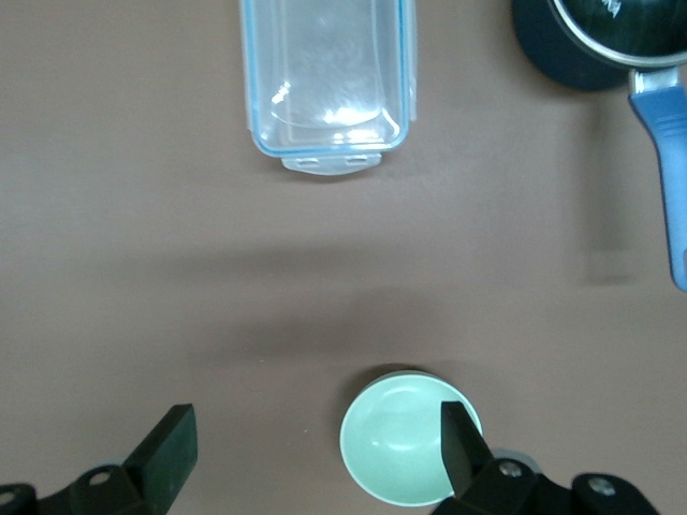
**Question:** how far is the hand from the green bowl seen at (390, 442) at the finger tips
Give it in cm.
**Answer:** around 30.4cm

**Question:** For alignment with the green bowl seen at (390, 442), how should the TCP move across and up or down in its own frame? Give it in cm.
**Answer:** 5.9cm to the right, 16.2cm down

